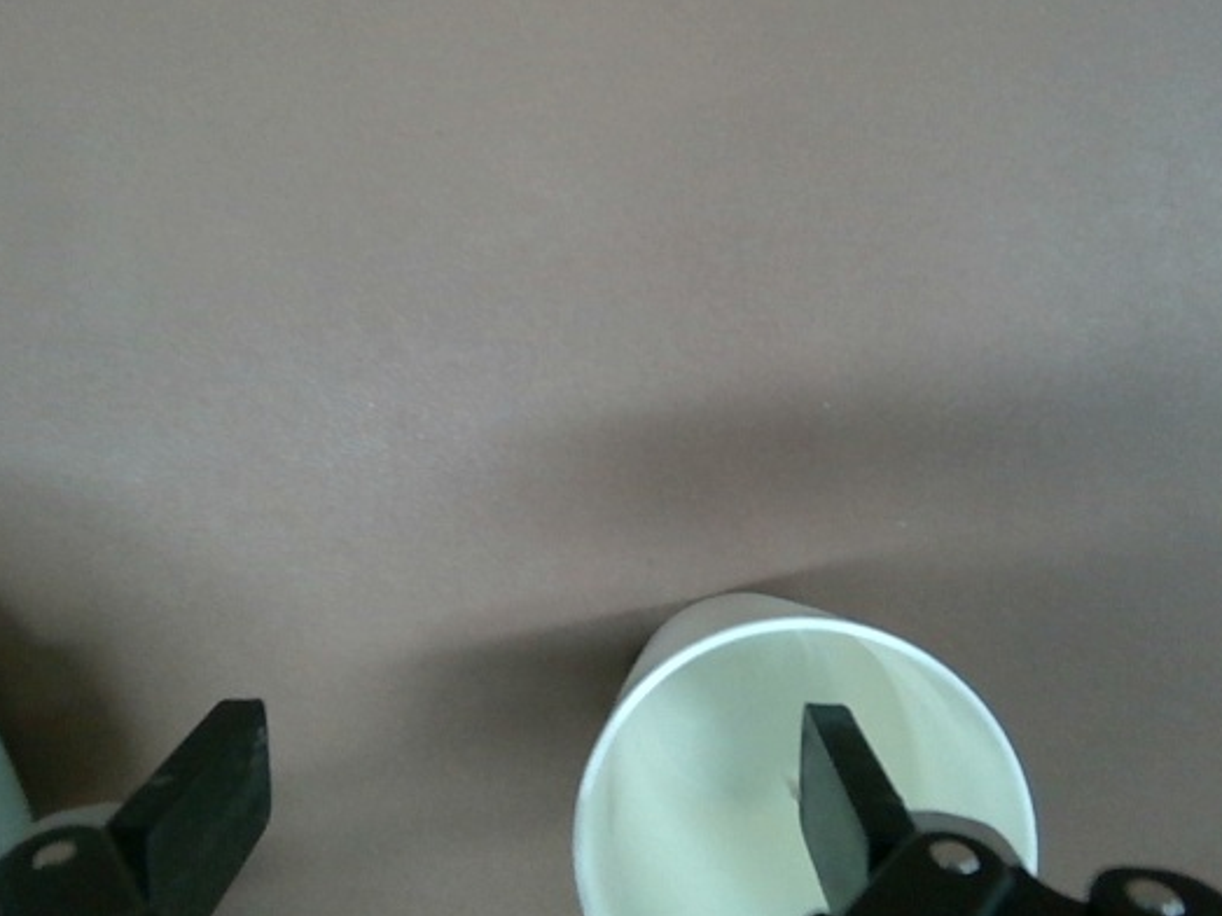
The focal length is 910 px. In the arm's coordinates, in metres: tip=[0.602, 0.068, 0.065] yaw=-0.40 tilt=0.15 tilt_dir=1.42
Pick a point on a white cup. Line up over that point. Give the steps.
White cup: at (690, 856)
Spot straight below the gripper: (563, 668)
Gap right in the picture ≈ 0.031 m
Gap up in the picture ≈ -0.040 m
Picture right, in the arm's axes = (cos(yaw), sin(yaw)) = (cos(-0.40), sin(-0.40)) = (0.921, -0.389)
Picture up, in the arm's axes = (-sin(yaw), cos(yaw)) = (0.389, 0.921)
Move = gap right × picture right + gap up × picture up = 0.031 × (0.921, -0.389) + (-0.040) × (0.389, 0.921) = (0.013, -0.049) m
New position = tip + move = (0.602, 0.068) + (0.013, -0.049) = (0.615, 0.019) m
Length of the move = √(0.013² + (-0.049)²) = 0.051 m
Already lined up (within 0.02 m)? 0.051 ≥ 0.02, so no
